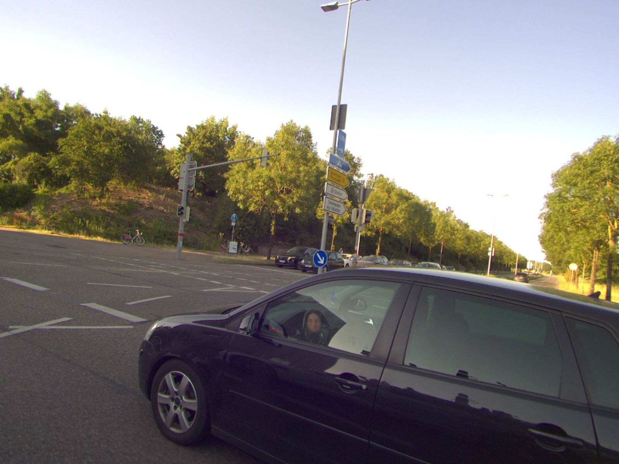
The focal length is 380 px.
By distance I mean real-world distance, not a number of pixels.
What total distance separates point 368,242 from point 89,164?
49240mm

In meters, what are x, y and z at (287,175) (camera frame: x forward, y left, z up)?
(29.13, 1.70, 4.11)

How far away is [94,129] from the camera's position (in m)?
33.1

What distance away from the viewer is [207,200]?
45.5 metres

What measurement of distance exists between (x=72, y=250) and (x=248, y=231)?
19.7 meters

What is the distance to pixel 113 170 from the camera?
34316 mm

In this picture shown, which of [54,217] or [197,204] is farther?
[197,204]

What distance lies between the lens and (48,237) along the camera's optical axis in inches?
953

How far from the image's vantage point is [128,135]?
1374 inches

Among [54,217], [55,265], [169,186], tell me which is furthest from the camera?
[169,186]

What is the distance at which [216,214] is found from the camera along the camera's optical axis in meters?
42.0

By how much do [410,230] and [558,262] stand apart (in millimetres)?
51202

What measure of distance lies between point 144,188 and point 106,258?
25214mm

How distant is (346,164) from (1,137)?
43.5m

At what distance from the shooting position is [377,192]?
4839 centimetres

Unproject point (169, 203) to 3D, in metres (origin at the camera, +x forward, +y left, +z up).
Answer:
(39.84, 14.88, 2.85)

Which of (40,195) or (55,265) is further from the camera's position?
(40,195)

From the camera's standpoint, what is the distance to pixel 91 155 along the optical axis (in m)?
32.7

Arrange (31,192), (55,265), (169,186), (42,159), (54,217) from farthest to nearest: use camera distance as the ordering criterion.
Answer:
1. (169,186)
2. (42,159)
3. (31,192)
4. (54,217)
5. (55,265)

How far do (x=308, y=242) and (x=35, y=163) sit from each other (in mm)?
32992

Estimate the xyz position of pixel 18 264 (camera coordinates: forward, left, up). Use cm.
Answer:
(1066, 847, -90)

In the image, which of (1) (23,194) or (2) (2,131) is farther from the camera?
(2) (2,131)

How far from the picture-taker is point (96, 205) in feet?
113
